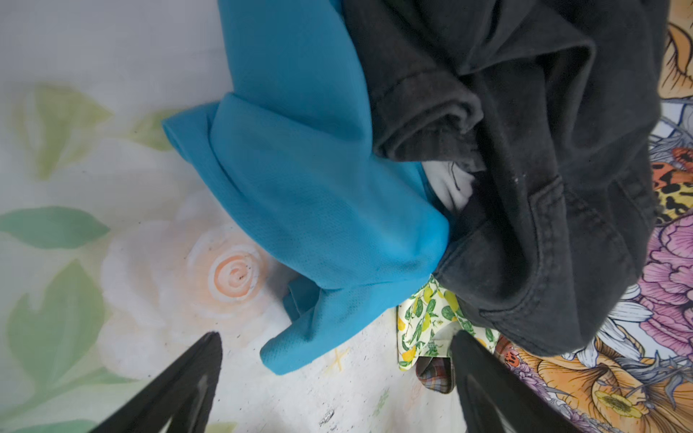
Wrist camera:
The gripper lines up with the lemon-print cloth at 423,326 by moving to the right.
To line up with the gripper, the dark grey garment at 544,149 must be moved to the left in this image.
From the plaid cloth at 435,374, the jaws are off to the left as seen in the photo.
best vertical move in the frame to get away from the dark grey garment at 544,149: down
Pushing the lemon-print cloth at 423,326 to the dark grey garment at 544,149 moves it, in depth from the camera, closer
toward the dark grey garment at 544,149, the camera-relative depth direction for the plaid cloth at 435,374: closer
Vertical direction in the photo, the lemon-print cloth at 423,326 to the dark grey garment at 544,149: up.
